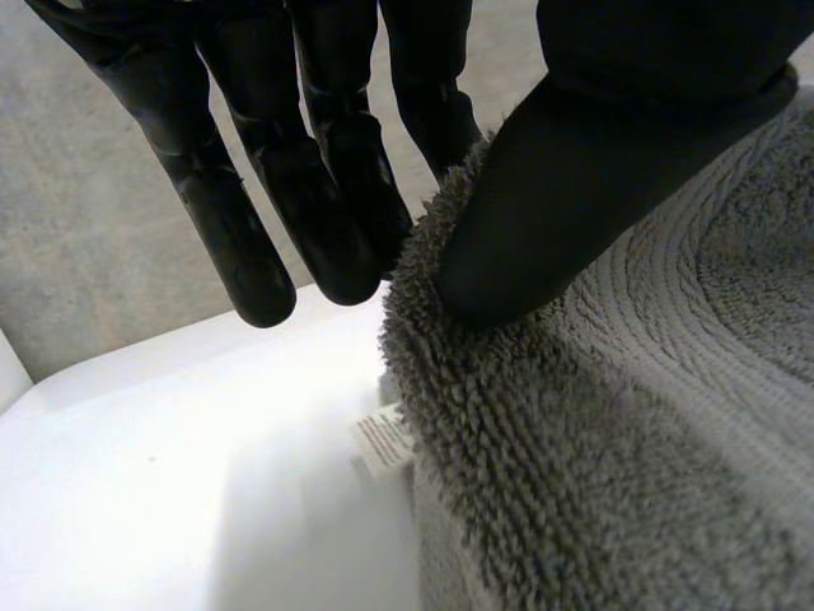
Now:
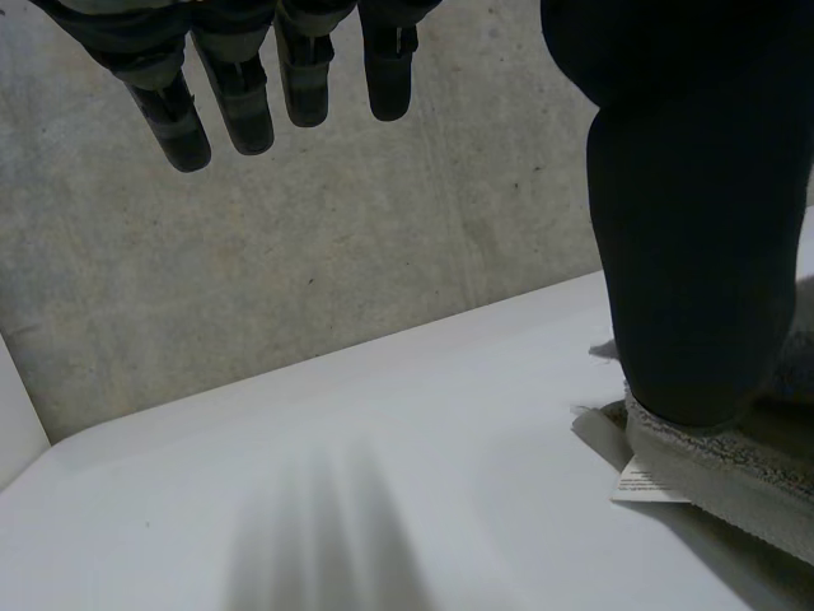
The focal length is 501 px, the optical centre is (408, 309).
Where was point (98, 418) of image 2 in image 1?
[84, 353]
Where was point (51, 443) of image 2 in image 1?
[34, 381]
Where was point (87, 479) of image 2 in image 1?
[77, 415]
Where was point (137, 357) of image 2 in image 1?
[122, 285]
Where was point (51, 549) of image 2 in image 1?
[42, 490]
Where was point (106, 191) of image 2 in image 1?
[65, 90]
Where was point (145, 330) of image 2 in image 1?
[128, 254]
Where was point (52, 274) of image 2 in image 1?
[13, 191]
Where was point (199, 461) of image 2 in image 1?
[203, 389]
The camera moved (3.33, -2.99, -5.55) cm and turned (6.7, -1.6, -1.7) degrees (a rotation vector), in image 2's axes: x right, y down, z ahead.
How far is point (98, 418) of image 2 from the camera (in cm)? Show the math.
In image 1: (84, 353)
Lens distortion: small
Without the rotation = (84, 353) rotated by (-6.7, 1.6, 1.7) degrees = (97, 402)
Disparity in y = 402 - 418 = -16 px
Pixels from centre = 402 - 309 = 93 px
Depth = (focal length * move down - pixels from centre * move ahead) / disparity = (501 * (-2.99) - 93 * (-5.55)) / (-16) = (-1497.99 - (-516.15)) / (-16) = -981.84 / (-16) = 61.4 cm
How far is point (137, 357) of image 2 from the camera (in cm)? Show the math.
In image 1: (122, 285)
Lens distortion: small
Without the rotation = (122, 285) rotated by (-6.7, 1.6, 1.7) degrees = (140, 335)
Disparity in y = 335 - 357 = -22 px
Pixels from centre = 335 - 309 = 26 px
Depth = (focal length * move down - pixels from centre * move ahead) / disparity = (501 * (-2.99) - 26 * (-5.55)) / (-22) = (-1497.99 - (-144.3)) / (-22) = -1353.69 / (-22) = 61.5 cm
